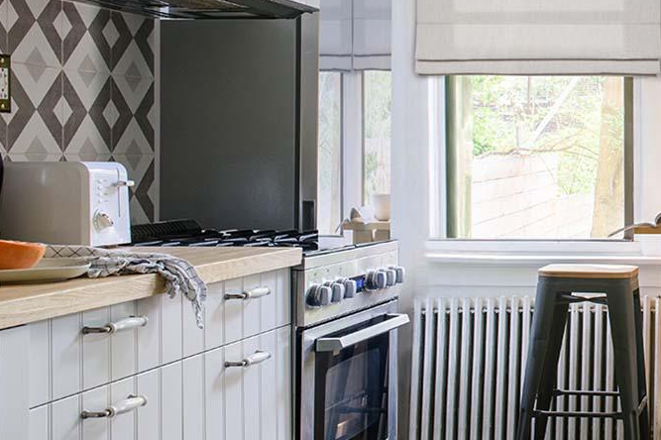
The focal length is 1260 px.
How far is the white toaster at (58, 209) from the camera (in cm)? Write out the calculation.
Edges: (0, 200), (129, 205)
Actual span ≈ 24.6 cm
Span in the image = √((129 - 0)² + (205 - 200)²) = 129 px
Depth = focal length × actual span / span in the image = 1260 × 24.6 / 129 = 240.3 cm
